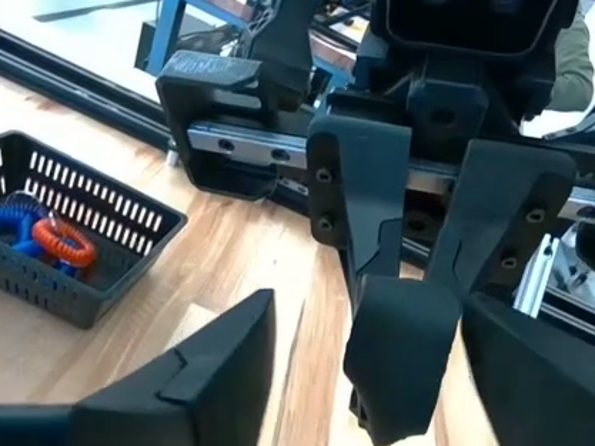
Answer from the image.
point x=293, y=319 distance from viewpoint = 40.6 cm
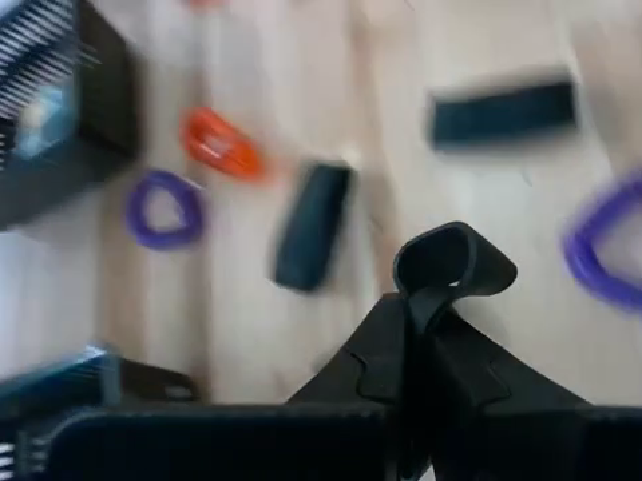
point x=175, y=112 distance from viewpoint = 26.3 cm
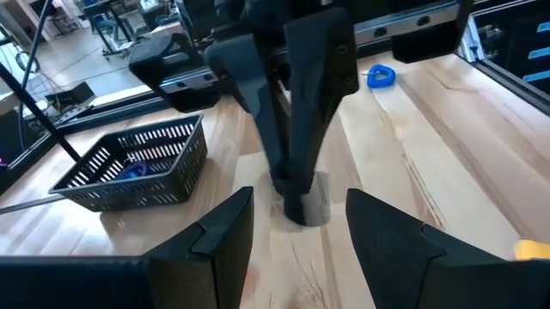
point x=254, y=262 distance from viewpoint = 22.5 cm
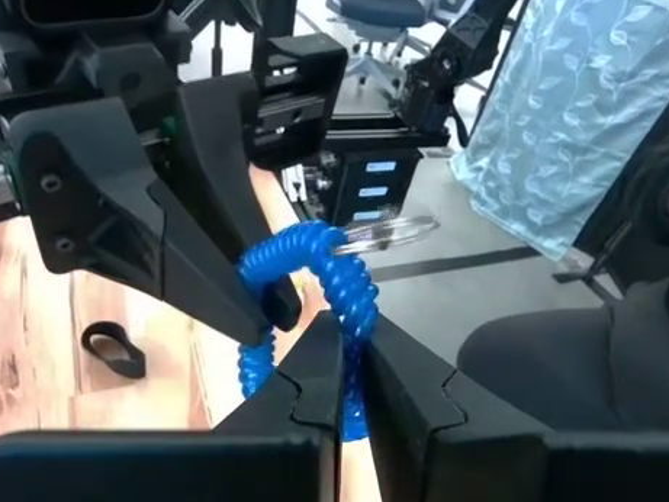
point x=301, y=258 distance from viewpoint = 10.8 cm
